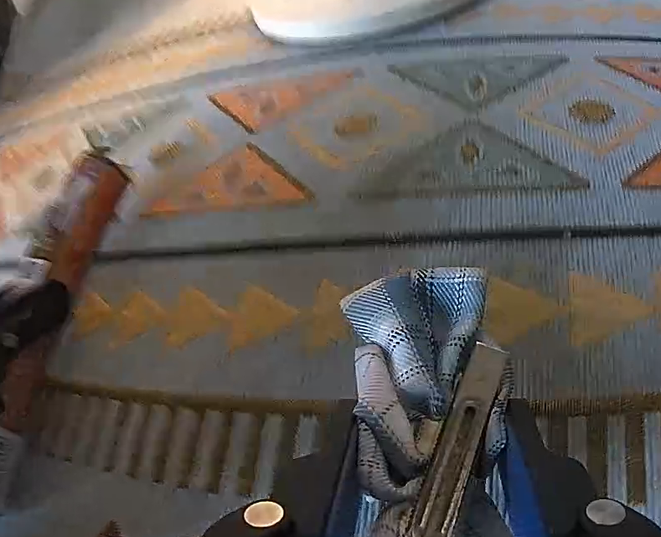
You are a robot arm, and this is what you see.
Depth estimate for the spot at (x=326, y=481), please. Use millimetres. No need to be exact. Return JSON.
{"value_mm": 88}
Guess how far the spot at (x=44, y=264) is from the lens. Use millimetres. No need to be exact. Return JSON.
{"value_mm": 190}
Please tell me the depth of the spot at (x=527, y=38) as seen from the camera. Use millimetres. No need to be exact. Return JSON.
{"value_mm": 225}
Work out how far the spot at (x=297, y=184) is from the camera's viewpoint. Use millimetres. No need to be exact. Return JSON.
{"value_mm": 201}
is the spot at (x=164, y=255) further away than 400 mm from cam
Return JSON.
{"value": false}
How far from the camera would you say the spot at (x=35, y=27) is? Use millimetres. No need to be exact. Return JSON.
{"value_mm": 365}
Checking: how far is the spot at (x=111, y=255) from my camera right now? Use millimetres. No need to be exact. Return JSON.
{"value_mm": 211}
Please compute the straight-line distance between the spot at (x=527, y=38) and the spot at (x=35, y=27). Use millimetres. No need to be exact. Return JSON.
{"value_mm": 398}
